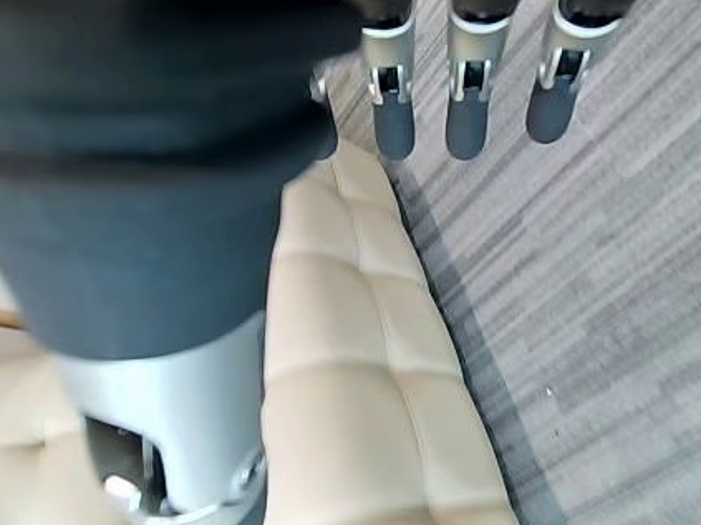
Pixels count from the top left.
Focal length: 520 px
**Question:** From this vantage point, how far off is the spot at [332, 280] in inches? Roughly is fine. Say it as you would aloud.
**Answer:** Thirty-two inches.

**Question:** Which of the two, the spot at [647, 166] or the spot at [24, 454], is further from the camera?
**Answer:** The spot at [24, 454].

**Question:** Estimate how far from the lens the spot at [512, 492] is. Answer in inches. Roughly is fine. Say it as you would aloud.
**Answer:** Twenty-seven inches.

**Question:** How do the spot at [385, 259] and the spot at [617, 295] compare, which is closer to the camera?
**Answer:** The spot at [617, 295].

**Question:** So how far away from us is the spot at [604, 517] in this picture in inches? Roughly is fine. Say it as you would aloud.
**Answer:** Twenty-three inches.

